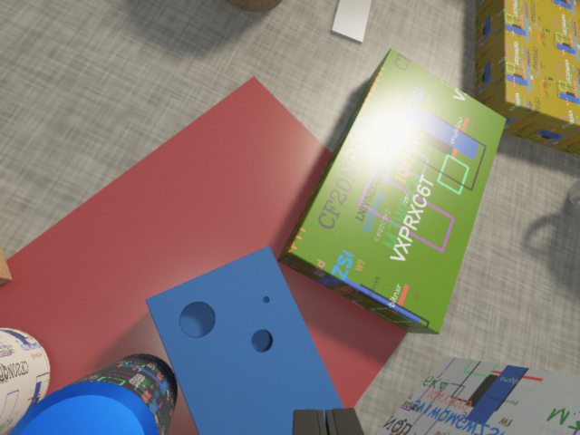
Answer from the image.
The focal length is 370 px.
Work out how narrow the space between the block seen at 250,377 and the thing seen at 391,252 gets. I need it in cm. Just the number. 1.6
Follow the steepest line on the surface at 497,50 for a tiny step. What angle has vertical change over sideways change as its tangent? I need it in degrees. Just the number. 90
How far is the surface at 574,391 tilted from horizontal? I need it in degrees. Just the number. 90
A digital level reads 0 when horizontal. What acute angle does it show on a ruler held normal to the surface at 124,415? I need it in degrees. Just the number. 90
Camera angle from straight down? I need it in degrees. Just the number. 21
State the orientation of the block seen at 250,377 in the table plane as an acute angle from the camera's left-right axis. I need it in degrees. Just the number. 64
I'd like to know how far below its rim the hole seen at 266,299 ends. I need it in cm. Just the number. 0.3
